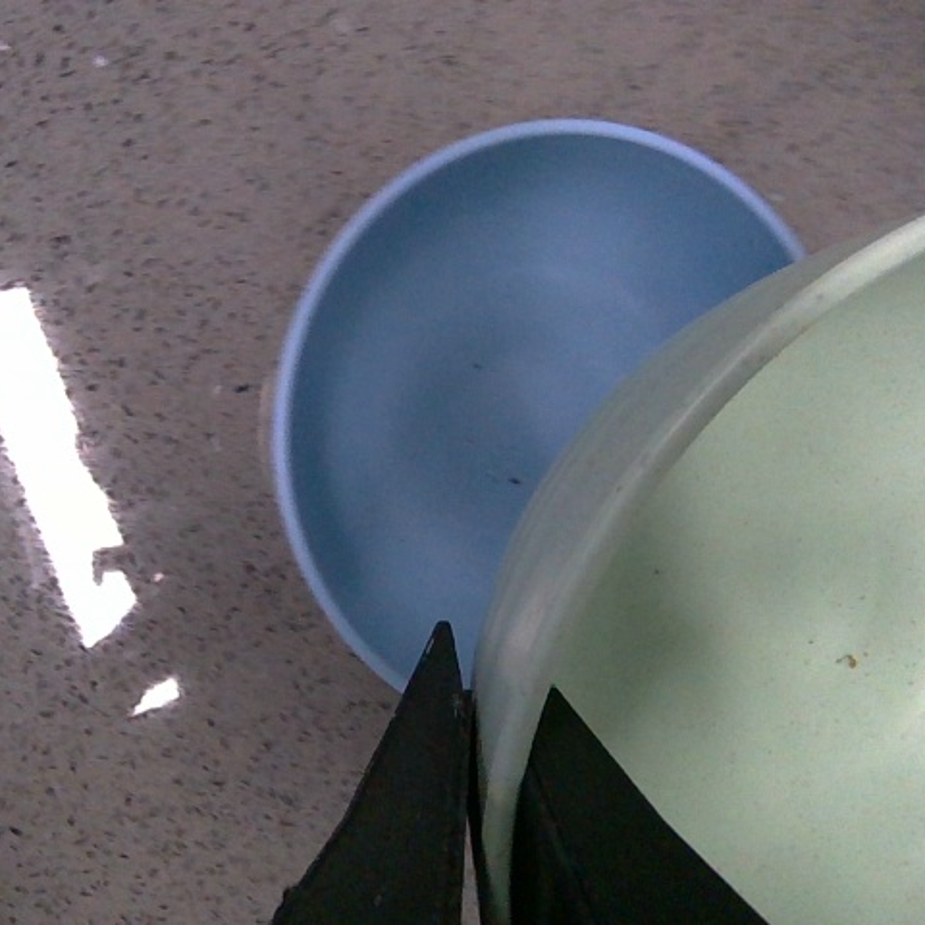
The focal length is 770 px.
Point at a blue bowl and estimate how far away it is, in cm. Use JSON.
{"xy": [503, 284], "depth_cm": 18.9}
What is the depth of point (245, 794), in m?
0.200
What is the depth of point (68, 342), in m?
0.188
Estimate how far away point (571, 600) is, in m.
0.071
